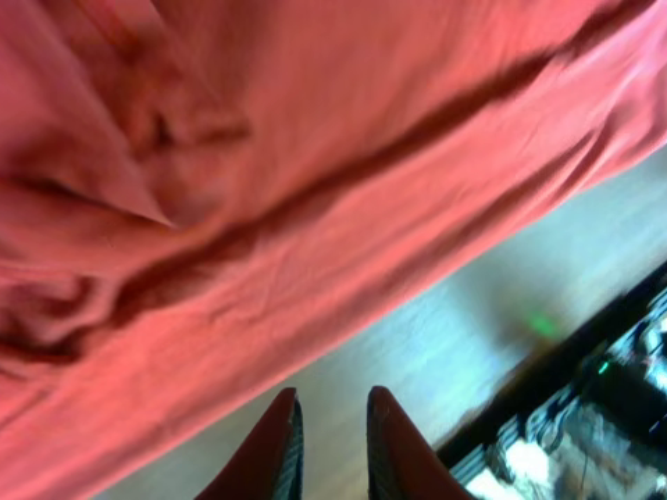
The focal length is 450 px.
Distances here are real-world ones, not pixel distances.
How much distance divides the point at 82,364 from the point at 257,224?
0.097 metres

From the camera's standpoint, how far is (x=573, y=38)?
0.254 m

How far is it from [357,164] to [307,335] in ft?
0.337

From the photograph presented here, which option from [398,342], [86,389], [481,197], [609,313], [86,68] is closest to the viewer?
[86,68]

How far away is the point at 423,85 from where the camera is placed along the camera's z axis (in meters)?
0.220

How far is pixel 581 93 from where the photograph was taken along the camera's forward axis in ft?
0.919

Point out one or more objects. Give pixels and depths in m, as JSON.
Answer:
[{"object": "T-shirt", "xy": [171, 209], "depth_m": 0.187}]

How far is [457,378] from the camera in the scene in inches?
14.86

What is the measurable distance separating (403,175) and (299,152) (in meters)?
0.064

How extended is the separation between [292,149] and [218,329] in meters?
0.097

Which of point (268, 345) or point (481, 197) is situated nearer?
point (268, 345)

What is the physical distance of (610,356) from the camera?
466 mm

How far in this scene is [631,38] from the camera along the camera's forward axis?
0.908 ft

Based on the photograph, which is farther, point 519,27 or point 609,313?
point 609,313

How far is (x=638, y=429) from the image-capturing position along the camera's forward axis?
42.0cm

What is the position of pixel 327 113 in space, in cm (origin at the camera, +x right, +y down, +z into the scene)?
(-0.3, -6.1, 20.2)

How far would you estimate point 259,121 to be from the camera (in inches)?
7.40

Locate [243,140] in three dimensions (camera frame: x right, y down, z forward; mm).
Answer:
(-37, -46, 189)
